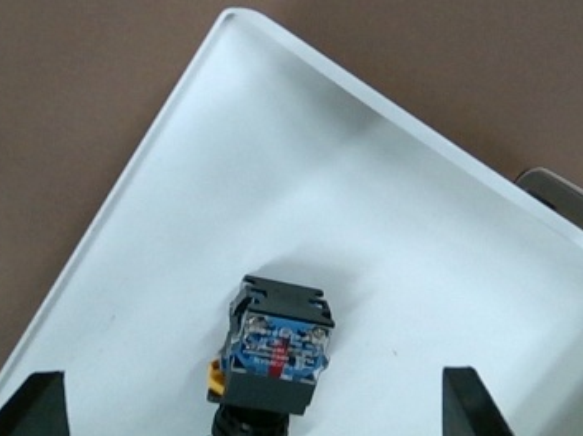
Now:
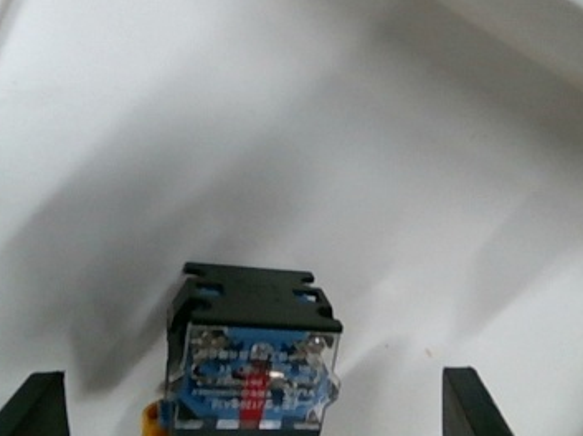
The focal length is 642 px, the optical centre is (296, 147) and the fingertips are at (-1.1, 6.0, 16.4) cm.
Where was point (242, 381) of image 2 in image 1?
[272, 349]
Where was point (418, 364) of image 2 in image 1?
[386, 357]
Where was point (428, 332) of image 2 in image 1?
[395, 338]
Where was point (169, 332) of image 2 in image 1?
[231, 315]
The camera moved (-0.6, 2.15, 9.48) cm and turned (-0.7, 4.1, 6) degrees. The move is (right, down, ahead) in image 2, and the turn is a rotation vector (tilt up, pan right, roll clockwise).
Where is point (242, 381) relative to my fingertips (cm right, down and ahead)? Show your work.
Same point in image 1: (272, 349)
Lens distortion: small
Corrected for the turn = (272, 349) rotated by (0.7, -4.1, -6) degrees = (247, 345)
Disparity in y = 345 - 381 = -36 px
Pixels from centre = 345 - 147 = 198 px
Depth = (focal length × move down - pixels from centre × move ahead) / disparity = (642 × 2.15 - 198 × 9.48) / (-36) = (1380.3 - 1877.04) / (-36) = -496.74 / (-36) = 13.8 cm
Right of the camera = (x - centre x) × depth / focal length = (242 - 296) × 13.8 / 642 = -1.2 cm
Down from the camera = (y - centre y) × depth / focal length = (381 - 147) × 13.8 / 642 = 5.0 cm
From the fingertips = (right, down, depth) - fingertips = (-1.2, 5.0, 13.8) - (-1.1, 6.0, 16.4) = (-0.1, -1.0, -2.6) cm
Would the fingertips close on that exact spot? maybe
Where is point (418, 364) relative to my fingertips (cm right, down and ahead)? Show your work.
Same point in image 1: (386, 357)
Lens distortion: small
Corrected for the turn = (386, 357) rotated by (0.7, -4.1, -6) degrees = (360, 339)
Disparity in x = 360 - 418 = -58 px
Pixels from centre = 360 - 296 = 64 px
Depth = (focal length × move right - pixels from centre × move ahead) / disparity = (642 × (-0.6) - 64 × 9.48) / (-58) = (-385.2 - 606.72) / (-58) = -991.92 / (-58) = 17.1 cm
Right of the camera = (x - centre x) × depth / focal length = (418 - 296) × 17.1 / 642 = 3.2 cm
Down from the camera = (y - centre y) × depth / focal length = (364 - 147) × 17.1 / 642 = 5.8 cm
From the fingertips = (right, down, depth) - fingertips = (3.2, 5.8, 17.1) - (-1.1, 6.0, 16.4) = (4.3, -0.2, 0.7) cm
Would the fingertips close on that exact spot? maybe
